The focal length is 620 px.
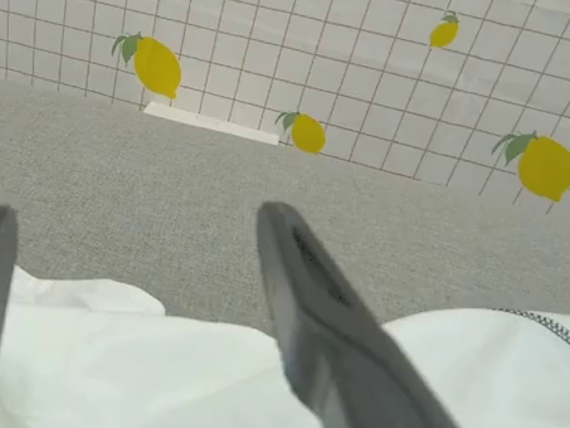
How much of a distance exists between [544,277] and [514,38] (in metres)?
0.603

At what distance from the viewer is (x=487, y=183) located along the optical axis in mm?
1031

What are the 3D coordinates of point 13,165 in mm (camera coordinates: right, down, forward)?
(-168, -30, 359)

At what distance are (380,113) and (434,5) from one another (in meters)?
0.170

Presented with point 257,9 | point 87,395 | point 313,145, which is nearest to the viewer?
point 87,395

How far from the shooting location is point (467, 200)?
48.6 centimetres

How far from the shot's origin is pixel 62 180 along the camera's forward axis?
1.173 feet

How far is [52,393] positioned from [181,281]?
107 millimetres

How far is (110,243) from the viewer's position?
320 millimetres

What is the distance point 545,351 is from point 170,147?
24.9 centimetres

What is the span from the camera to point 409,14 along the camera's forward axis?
0.913 metres

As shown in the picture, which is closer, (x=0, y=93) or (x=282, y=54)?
(x=0, y=93)

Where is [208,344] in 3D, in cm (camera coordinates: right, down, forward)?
(-3.0, 5.1, 24.8)

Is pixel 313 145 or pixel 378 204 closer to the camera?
pixel 378 204

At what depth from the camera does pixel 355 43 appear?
938 mm

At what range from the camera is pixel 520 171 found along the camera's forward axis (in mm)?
1024

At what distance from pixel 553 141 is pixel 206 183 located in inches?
28.88

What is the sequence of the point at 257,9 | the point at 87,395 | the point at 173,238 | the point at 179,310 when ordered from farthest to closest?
the point at 257,9
the point at 173,238
the point at 179,310
the point at 87,395

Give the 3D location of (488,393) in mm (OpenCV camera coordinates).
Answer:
(80, 73, 284)

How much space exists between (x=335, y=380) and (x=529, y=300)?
324 mm

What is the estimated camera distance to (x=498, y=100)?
970 millimetres

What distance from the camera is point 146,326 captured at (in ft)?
0.790

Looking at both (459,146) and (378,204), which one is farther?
(459,146)
